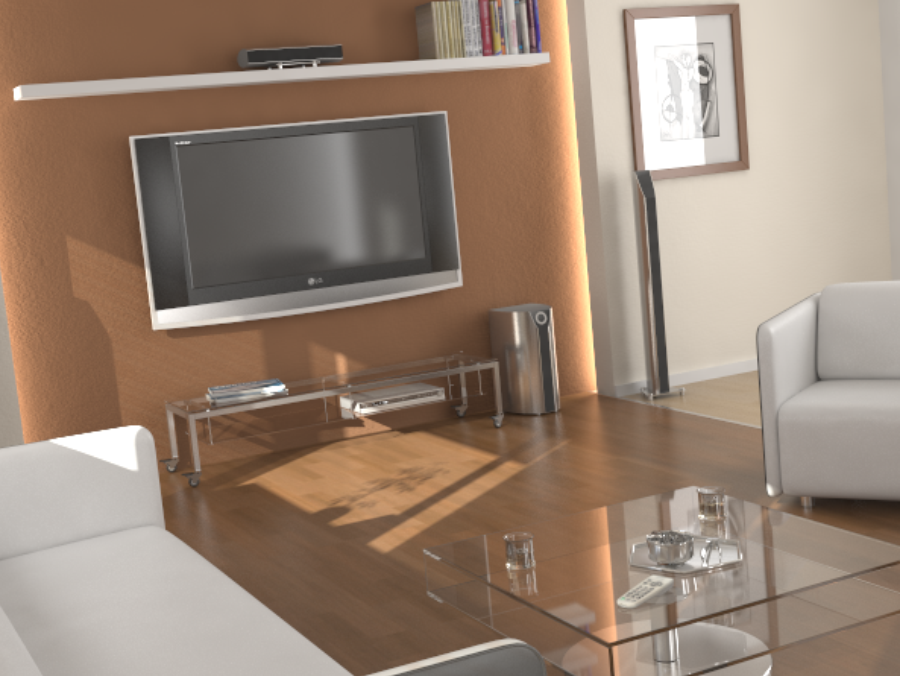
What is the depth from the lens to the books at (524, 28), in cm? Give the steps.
Edge pixels: (522, 0), (526, 54)
Real size parallel to the image plane ≈ 29.1 cm
Size in the image = sqrt((526 - 522)^2 + (54 - 0)^2) = 54 px
Focal length ≈ 1350 px
Depth = focal length * real size / size in the image = 1350 * 29.1 / 54 = 727.5 cm
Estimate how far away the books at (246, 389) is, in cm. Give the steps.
Edge pixels: (206, 396), (286, 386)
Real size parallel to the image plane ≈ 36.8 cm
Size in the image = sqrt((286 - 206)^2 + (396 - 386)^2) = 81 px
Depth = focal length * real size / size in the image = 1350 * 36.8 / 81 = 613.3 cm
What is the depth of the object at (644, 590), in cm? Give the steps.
Edge pixels: (621, 608), (667, 577)
Real size parallel to the image plane ≈ 12.7 cm
Size in the image = sqrt((667 - 621)^2 + (608 - 577)^2) = 55 px
Depth = focal length * real size / size in the image = 1350 * 12.7 / 55 = 311.7 cm
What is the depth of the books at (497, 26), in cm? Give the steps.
Edge pixels: (494, 0), (500, 55)
Real size parallel to the image plane ≈ 28.6 cm
Size in the image = sqrt((500 - 494)^2 + (55 - 0)^2) = 55 px
Depth = focal length * real size / size in the image = 1350 * 28.6 / 55 = 702.0 cm
